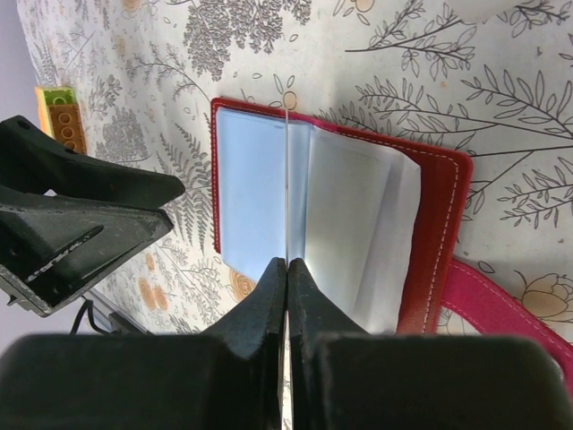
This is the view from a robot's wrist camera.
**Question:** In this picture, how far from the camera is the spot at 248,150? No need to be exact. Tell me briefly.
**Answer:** Approximately 21 centimetres.

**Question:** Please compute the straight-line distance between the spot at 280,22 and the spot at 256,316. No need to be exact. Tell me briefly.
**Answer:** Looks like 15 centimetres.

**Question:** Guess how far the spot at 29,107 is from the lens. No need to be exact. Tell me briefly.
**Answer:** The spot at 29,107 sits about 65 centimetres away.

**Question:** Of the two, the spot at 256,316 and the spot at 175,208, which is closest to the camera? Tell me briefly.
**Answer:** The spot at 256,316, it seems.

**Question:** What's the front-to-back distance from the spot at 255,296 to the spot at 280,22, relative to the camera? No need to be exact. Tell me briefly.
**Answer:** About 8 centimetres further away.

